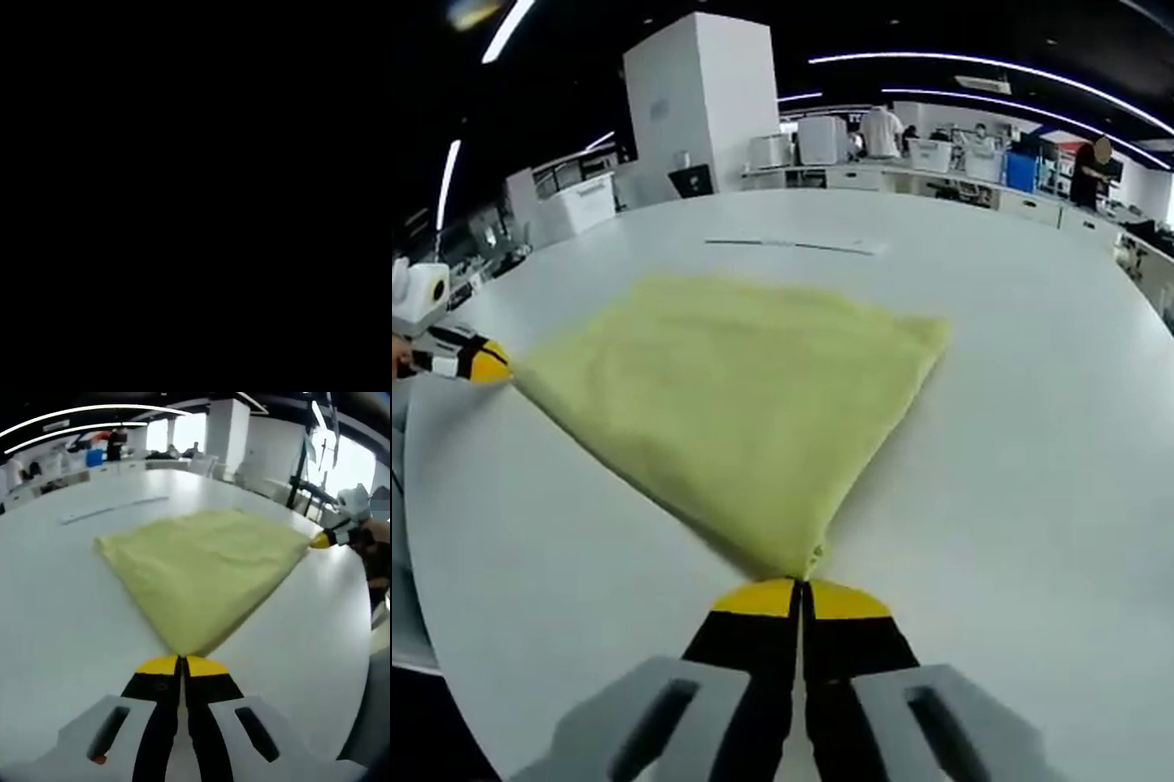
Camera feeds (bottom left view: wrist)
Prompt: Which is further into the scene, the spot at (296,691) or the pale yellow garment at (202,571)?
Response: pale yellow garment at (202,571)

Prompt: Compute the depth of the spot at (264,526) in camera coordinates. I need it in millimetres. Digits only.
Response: 344

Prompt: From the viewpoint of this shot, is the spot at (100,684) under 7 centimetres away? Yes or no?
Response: no

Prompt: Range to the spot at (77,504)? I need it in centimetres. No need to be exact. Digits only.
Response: 36

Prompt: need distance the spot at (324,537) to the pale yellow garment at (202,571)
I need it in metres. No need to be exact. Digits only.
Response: 0.30

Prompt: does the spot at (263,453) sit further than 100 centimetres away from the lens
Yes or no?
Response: yes

